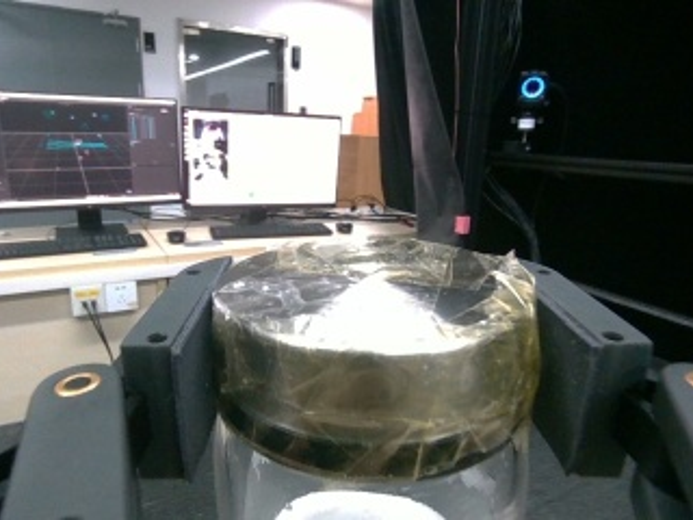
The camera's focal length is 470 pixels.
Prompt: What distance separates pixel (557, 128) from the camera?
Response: ~1.31 meters

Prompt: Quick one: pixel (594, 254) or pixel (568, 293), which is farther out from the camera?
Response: pixel (594, 254)

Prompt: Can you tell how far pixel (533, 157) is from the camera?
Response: ~1.30 meters

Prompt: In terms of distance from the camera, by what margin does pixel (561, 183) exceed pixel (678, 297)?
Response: ~0.24 meters

